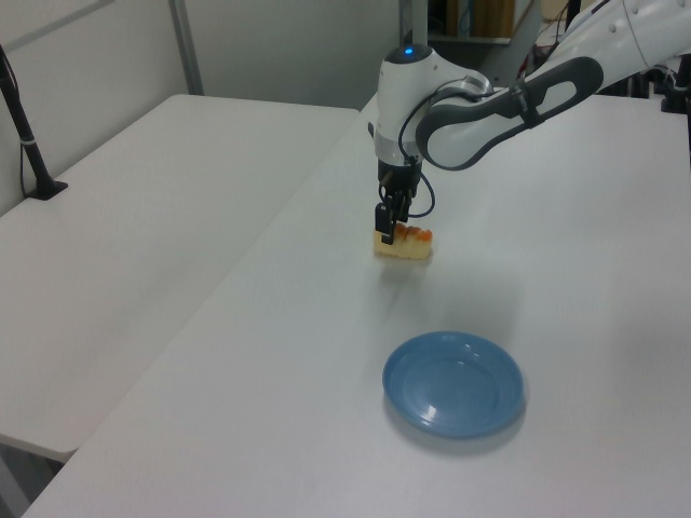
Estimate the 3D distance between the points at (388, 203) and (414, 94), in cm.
20.5
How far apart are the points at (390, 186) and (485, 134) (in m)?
0.24
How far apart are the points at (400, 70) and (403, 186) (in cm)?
21.0
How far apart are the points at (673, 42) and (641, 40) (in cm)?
3.7
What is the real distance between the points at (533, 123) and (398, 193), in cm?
29.8
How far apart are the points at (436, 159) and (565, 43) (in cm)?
22.4
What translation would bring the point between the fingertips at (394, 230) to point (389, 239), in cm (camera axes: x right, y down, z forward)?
-1.3, 1.7, -4.0
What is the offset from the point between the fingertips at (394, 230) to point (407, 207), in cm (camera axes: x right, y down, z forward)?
2.3, -4.2, -0.6
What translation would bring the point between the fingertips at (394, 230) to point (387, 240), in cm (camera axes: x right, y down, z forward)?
-1.7, 1.9, -4.1
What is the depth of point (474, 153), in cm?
92.5
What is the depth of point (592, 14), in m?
0.86
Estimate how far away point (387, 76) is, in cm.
97.7
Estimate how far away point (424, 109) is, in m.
1.00
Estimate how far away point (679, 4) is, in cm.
79.6
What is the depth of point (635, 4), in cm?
82.0
